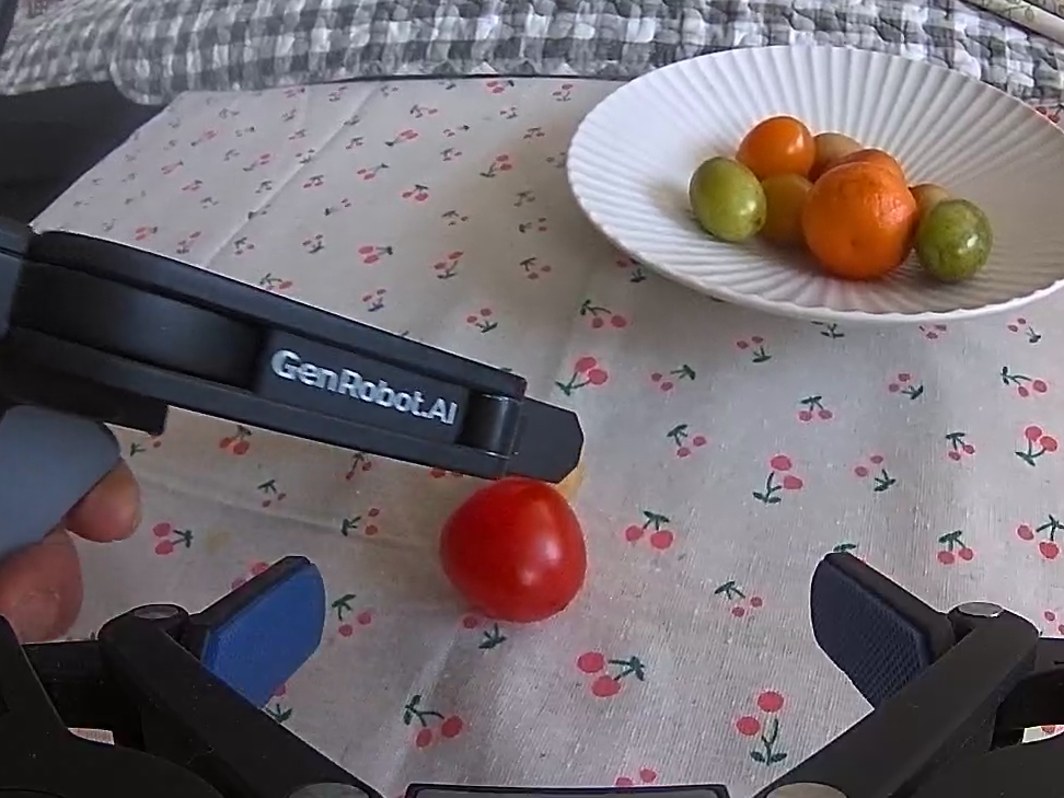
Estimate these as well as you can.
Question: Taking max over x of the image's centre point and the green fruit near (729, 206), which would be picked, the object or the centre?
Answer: The object

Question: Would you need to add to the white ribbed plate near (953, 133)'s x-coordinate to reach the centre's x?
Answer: No

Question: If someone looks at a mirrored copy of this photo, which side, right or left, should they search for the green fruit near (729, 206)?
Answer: Left

